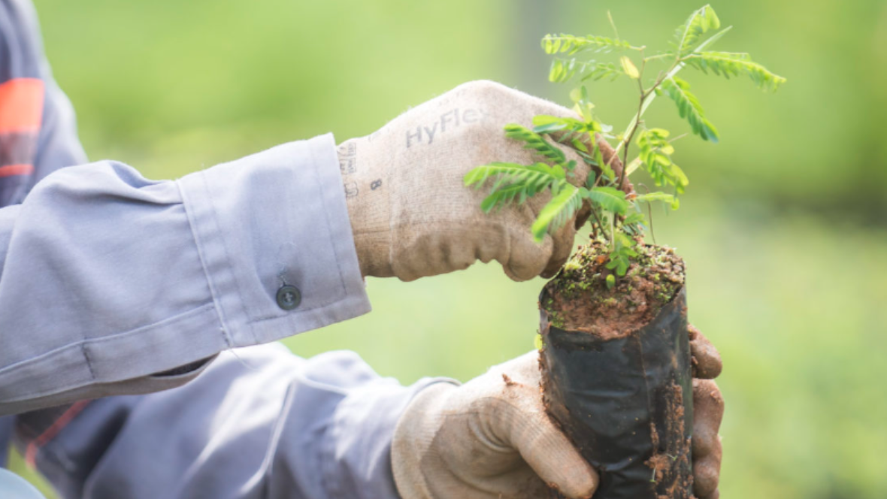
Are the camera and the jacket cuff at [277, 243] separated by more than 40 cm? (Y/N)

Y.

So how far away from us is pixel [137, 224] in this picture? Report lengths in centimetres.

69.6 cm.

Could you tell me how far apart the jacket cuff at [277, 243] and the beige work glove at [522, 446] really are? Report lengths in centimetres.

19.5 cm.

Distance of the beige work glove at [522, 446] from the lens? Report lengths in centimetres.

78.7 cm.

